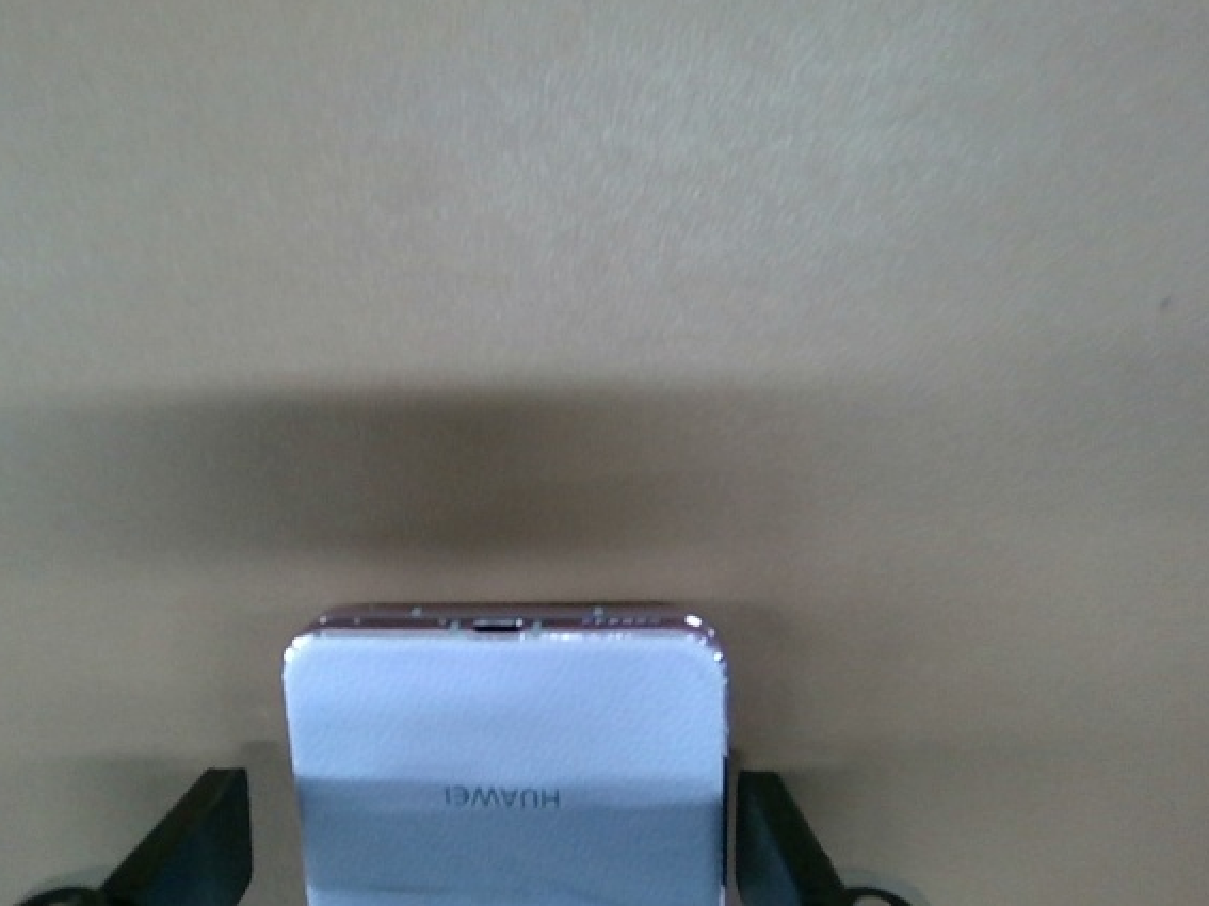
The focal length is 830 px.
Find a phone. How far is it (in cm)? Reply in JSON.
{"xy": [508, 768], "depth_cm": 13.6}
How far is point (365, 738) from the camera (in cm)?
13.6
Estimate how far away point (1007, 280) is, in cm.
13.2
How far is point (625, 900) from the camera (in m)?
0.14
